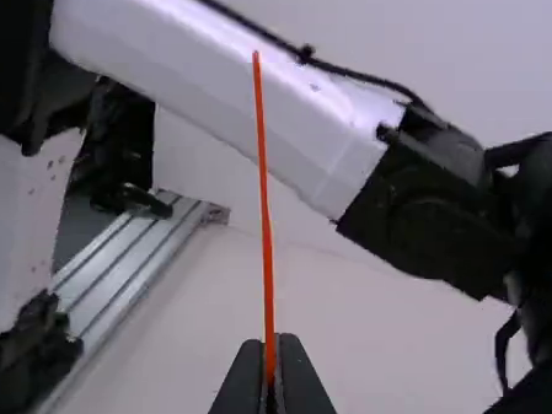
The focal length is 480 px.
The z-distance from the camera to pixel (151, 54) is 23.3 centimeters.
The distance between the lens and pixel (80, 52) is 24.5 centimeters.
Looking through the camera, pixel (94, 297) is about 65.0 centimeters away.
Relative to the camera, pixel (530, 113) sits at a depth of 68.7 centimeters.
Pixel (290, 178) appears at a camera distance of 23.3 centimeters.
